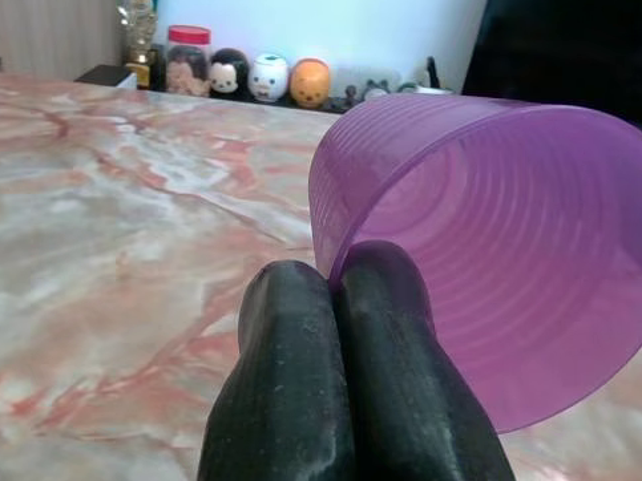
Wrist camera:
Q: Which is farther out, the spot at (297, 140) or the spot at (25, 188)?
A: the spot at (297, 140)
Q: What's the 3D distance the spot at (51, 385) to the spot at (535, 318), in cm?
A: 24 cm
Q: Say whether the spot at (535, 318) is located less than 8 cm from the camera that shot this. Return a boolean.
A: false
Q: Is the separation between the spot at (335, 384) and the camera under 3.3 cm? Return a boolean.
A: false
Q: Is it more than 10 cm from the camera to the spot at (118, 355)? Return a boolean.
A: true
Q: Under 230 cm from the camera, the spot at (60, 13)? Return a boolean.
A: true
